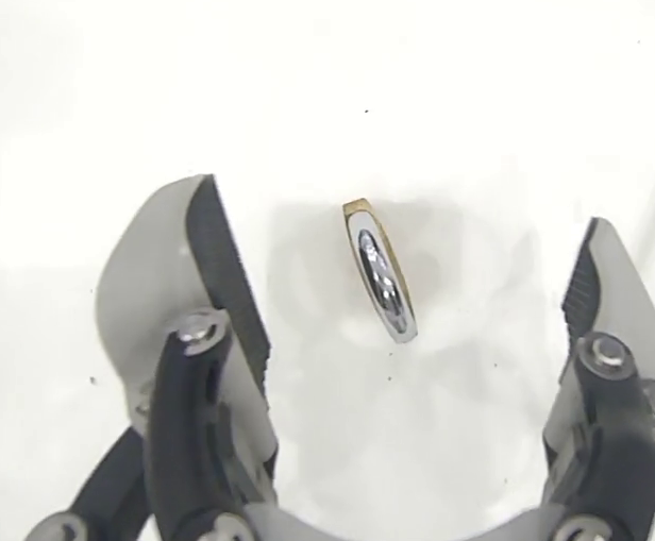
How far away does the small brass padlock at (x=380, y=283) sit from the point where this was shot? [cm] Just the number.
14.9

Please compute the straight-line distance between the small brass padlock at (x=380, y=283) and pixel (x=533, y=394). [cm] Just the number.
8.2

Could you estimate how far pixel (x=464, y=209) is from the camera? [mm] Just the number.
177

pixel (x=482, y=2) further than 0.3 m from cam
No

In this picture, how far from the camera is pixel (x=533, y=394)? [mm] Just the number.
183

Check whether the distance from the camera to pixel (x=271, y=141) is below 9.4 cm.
No

